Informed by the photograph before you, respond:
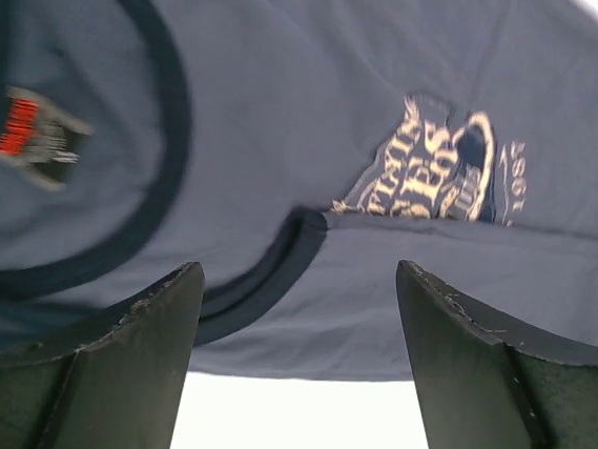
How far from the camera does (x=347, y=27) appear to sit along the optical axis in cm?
27.0

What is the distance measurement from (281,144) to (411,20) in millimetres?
133

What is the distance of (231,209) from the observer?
26.2 centimetres

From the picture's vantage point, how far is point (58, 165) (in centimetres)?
21.9

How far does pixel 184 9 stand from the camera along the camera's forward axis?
0.752ft

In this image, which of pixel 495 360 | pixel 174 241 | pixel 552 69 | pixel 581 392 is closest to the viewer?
pixel 581 392

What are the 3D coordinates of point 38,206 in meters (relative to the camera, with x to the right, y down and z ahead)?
(-0.140, -0.010, 0.220)

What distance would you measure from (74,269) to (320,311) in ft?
0.532

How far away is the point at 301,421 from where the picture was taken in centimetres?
31.7

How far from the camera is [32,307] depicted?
0.226 metres

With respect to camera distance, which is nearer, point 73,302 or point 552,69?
point 73,302

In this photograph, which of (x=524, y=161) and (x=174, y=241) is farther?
(x=524, y=161)

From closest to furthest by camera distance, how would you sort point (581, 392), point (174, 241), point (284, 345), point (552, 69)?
point (581, 392)
point (174, 241)
point (284, 345)
point (552, 69)

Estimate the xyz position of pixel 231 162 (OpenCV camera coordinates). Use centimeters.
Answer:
(-4.2, -3.9, 25.6)

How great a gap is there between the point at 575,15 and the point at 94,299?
442 mm

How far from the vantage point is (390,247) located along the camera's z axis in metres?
0.312

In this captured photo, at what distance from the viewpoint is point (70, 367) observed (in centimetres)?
6.6

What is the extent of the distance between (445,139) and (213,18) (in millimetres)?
189

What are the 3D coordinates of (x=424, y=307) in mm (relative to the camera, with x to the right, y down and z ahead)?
(36, 24, 118)

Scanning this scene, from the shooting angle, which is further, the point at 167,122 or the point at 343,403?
the point at 343,403

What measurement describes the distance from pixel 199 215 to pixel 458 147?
209mm

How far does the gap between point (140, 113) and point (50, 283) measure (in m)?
0.107

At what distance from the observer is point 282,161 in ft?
0.881
